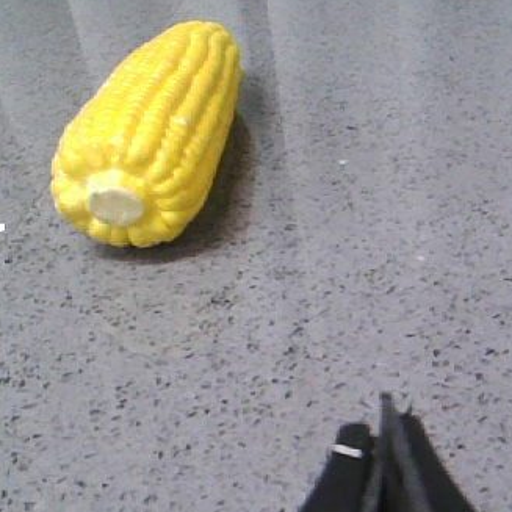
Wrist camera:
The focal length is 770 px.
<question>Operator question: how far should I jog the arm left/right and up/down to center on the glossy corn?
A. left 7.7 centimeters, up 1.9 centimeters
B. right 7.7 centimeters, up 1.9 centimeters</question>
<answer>A</answer>
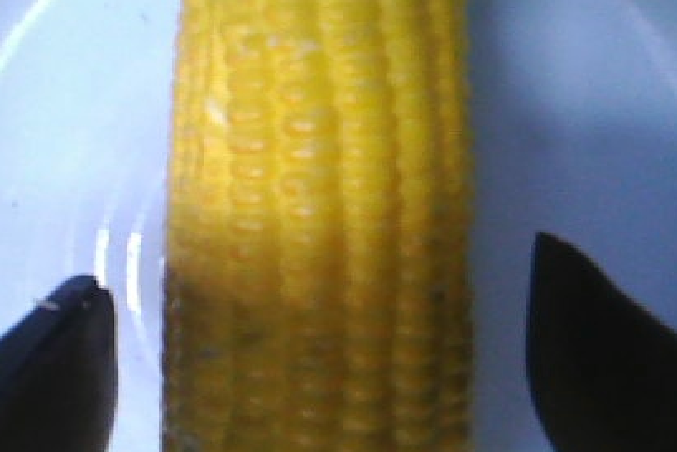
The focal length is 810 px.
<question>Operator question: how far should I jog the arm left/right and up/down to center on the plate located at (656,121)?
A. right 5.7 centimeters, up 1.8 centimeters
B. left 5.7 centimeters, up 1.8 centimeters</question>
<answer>A</answer>
